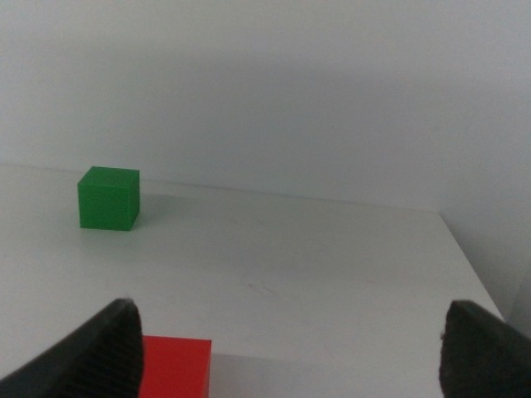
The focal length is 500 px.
**Want to know: the green cube located at [110, 198] or the red cube located at [177, 366], nearer the gripper tips?**
The red cube is nearer.

